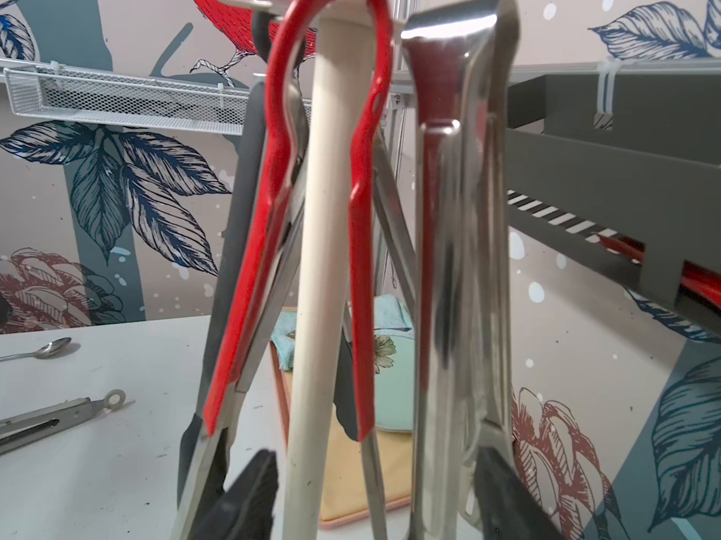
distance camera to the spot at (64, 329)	62 centimeters
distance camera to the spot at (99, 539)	36 centimeters
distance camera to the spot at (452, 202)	10 centimeters
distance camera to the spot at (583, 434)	38 centimeters
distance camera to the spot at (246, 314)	10 centimeters
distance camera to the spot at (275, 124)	9 centimeters
